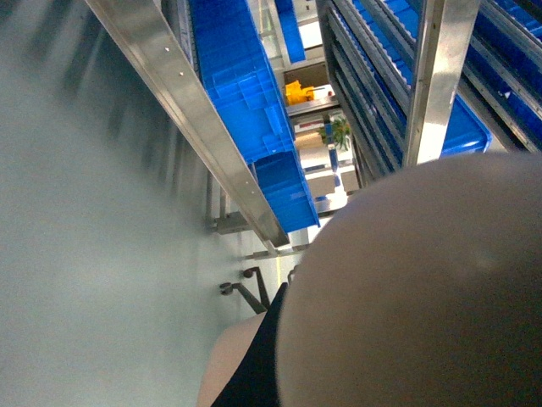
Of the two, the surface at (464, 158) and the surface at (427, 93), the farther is the surface at (427, 93).
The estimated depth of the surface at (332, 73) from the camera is 1776 mm.
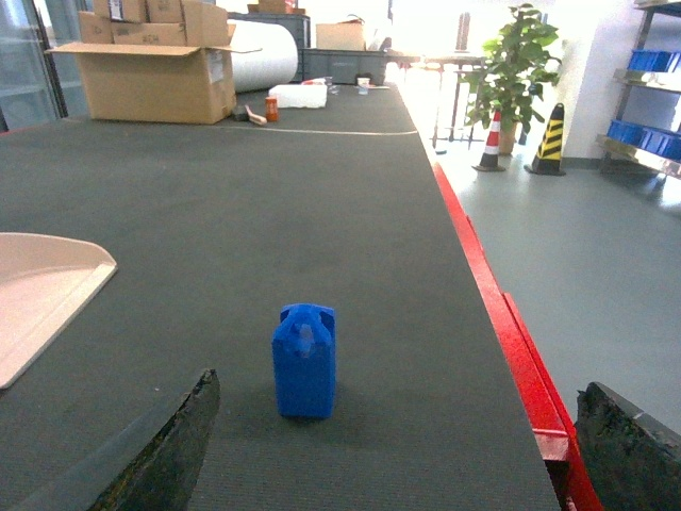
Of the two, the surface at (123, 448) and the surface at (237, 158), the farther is the surface at (237, 158).
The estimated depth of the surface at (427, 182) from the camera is 947 mm.
